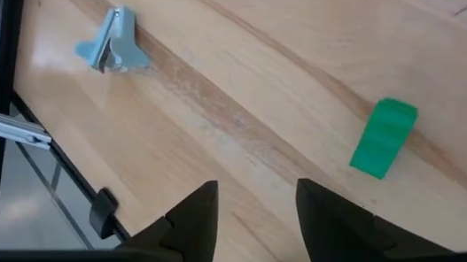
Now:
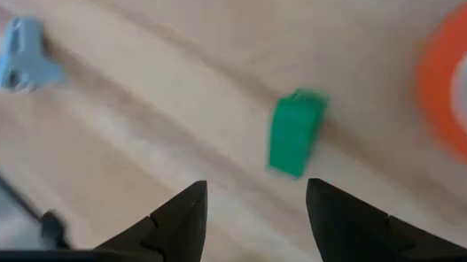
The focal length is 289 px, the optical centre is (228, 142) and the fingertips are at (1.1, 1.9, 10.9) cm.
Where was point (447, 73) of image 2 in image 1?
out of view
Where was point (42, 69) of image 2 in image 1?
[133, 55]
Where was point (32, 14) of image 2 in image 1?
[130, 7]
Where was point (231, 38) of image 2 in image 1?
[327, 44]
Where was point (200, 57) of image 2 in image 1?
[292, 59]
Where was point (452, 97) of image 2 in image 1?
out of view
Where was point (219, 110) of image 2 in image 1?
[303, 109]
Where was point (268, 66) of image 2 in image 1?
[361, 74]
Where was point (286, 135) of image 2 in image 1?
[379, 136]
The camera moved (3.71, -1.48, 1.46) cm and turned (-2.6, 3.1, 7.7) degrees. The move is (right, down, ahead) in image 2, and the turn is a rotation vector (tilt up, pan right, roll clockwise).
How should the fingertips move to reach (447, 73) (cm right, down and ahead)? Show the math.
Match in image 1: out of view, so can't triangulate
Depth ≈ 8.9 cm
Right of the camera = (x - centre x) * depth / focal length = (447 - 228) * 8.9 / 289 = 6.7 cm
Down from the camera = (y - centre y) * depth / focal length = (73 - 142) * 8.9 / 289 = -2.1 cm
From the fingertips = (right, down, depth) - fingertips = (6.7, -2.1, 8.9) - (1.1, 1.9, 10.9) = (5.6, -4.0, -2.0) cm
Between the fingers? no
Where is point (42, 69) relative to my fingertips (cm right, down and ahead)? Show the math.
Match in image 1: (133, 55)
Lens distortion: small
With the camera's turn undone = (133, 55) rotated by (2.6, -3.1, -7.7) degrees = (102, 54)
Disparity in x = 102 - 42 = 60 px
Pixels from centre = 102 - 228 = -126 px
Depth = (focal length * move right - pixels from centre * move ahead) / disparity = (289 * 3.71 - (-126) * 1.46) / 60 = (1072.19 - (-183.96)) / 60 = 1256.15 / 60 = 20.9 cm
Right of the camera ≈ -13.7 cm
Down from the camera ≈ -5.3 cm
From the fingertips = (right, down, depth) - fingertips = (-13.7, -5.3, 20.9) - (1.1, 1.9, 10.9) = (-14.8, -7.2, 10.0) cm
Between the fingers? no
